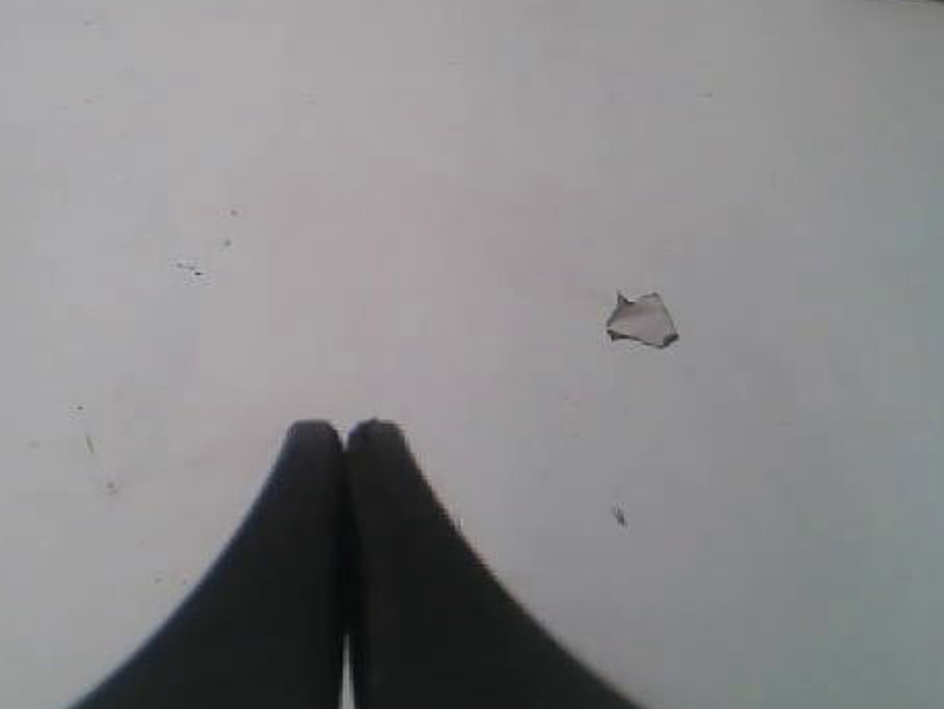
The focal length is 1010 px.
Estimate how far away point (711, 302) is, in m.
0.32
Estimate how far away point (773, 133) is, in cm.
38.3
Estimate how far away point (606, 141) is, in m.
0.38
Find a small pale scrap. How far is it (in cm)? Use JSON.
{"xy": [643, 321], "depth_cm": 31.3}
